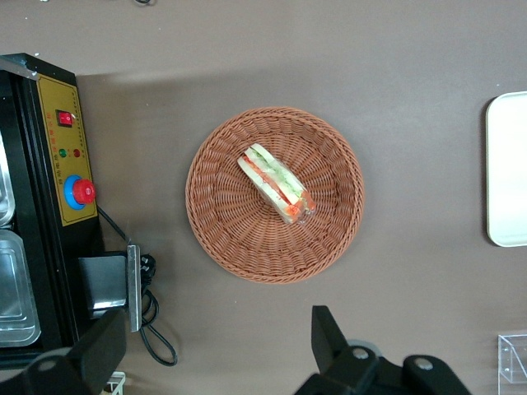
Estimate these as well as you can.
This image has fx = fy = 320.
width across the round reddish-brown basket = 29.3cm.
deeper object, the round reddish-brown basket vs the sandwich = The round reddish-brown basket.
